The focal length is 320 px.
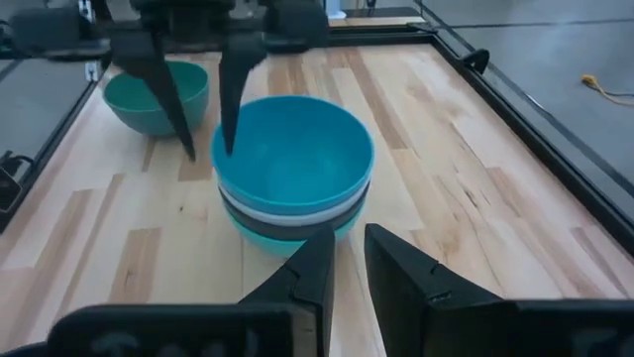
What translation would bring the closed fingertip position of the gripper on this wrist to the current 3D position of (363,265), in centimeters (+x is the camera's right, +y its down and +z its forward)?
(3.9, 7.6, 24.8)

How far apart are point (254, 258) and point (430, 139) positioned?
33.6 centimetres

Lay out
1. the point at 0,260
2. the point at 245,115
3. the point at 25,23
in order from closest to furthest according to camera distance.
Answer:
the point at 25,23 → the point at 245,115 → the point at 0,260

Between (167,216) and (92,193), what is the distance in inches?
4.49

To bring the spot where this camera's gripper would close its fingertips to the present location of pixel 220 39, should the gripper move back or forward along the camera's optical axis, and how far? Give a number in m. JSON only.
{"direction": "forward", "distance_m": 0.110}

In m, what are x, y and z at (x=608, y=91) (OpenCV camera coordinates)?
(2.188, -0.664, 2.403)

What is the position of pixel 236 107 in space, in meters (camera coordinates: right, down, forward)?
(-0.060, -0.053, 0.234)

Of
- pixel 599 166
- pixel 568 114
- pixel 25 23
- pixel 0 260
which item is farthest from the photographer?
pixel 568 114

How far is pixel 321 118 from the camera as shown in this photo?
1.129 ft

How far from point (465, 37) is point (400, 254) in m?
3.561

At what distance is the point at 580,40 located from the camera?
304.5 centimetres

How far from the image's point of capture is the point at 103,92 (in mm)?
448

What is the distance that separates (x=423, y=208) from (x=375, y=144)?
13.8cm

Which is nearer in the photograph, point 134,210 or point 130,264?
point 130,264

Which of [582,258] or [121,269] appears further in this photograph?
[582,258]

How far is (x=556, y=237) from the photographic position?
0.391 m

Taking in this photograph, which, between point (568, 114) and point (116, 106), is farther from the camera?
point (568, 114)

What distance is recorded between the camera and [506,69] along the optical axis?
2.610 meters

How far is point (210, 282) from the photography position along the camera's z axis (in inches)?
13.27

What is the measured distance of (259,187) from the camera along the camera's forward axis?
34.2 cm

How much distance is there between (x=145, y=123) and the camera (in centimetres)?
44.0

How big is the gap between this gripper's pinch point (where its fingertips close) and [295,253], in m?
0.034

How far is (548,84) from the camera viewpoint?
96.76 inches

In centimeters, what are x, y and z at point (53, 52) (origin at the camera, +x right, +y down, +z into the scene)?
(-14.8, -7.2, 17.8)

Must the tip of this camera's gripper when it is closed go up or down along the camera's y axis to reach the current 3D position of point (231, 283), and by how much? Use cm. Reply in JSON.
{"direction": "down", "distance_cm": 9.0}

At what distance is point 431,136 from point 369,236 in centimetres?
46.8

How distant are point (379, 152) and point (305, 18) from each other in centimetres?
30.0
